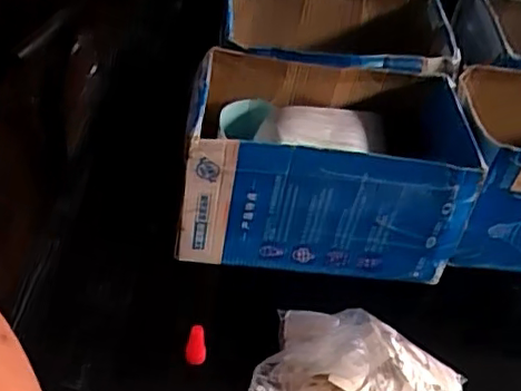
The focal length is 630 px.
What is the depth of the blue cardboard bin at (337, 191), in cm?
65.1
